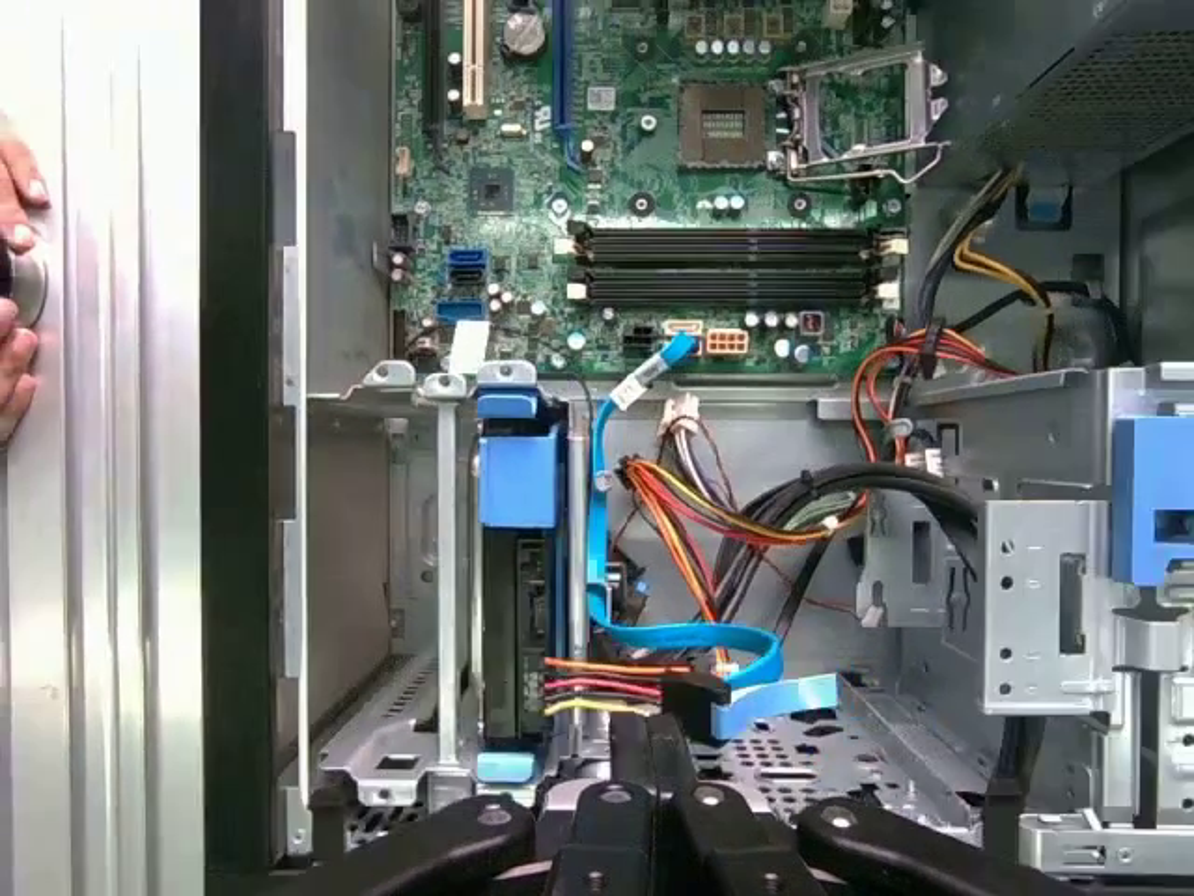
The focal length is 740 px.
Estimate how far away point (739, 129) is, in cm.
34.6
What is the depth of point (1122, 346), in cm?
34.7
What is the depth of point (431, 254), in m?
0.352
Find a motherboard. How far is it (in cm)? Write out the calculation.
Position in the image: (610, 191)
Edge pixels: (395, 185), (906, 189)
Span in the image = √((906 - 395)² + (189 - 185)²) = 511 px
Physical span ≈ 24.1 cm
Depth = focal length · physical span / span in the image = 740 · 24.1 / 511 = 34.9 cm
